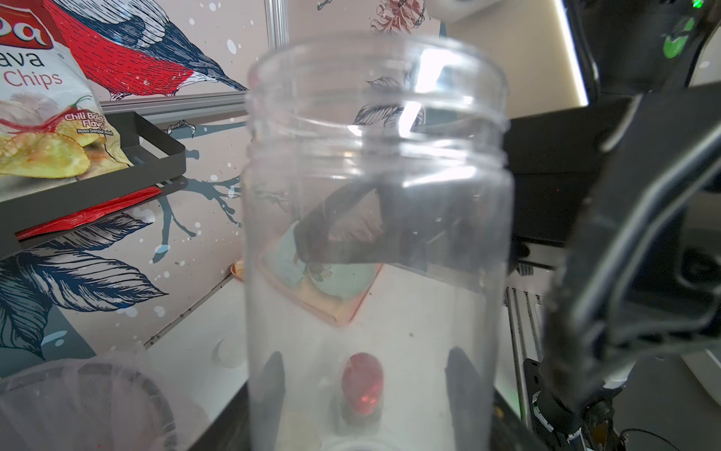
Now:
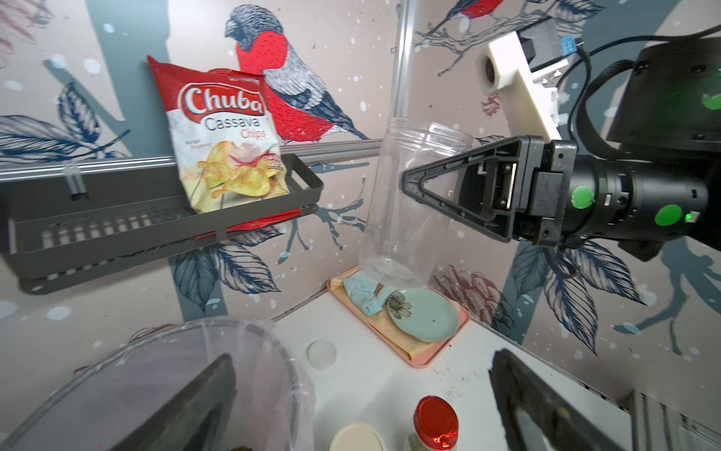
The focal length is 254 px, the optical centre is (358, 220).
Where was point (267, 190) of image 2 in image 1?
[86, 166]
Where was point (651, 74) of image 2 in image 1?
moved
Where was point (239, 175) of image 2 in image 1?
[22, 148]
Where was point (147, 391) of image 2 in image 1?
out of view
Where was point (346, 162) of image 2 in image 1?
[224, 122]
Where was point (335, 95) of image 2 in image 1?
[186, 29]
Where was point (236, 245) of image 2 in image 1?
[73, 253]
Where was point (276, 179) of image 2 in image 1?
[101, 149]
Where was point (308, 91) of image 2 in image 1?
[137, 20]
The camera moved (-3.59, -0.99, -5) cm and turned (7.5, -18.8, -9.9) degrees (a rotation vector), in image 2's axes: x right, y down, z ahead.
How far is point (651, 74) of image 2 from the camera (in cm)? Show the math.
Same point in image 1: it moved, so can't triangulate
Depth by eye ~ 16.7 cm
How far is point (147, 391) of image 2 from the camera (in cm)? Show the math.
Same point in image 1: out of view, so can't triangulate
Depth by eye ~ 30.0 cm
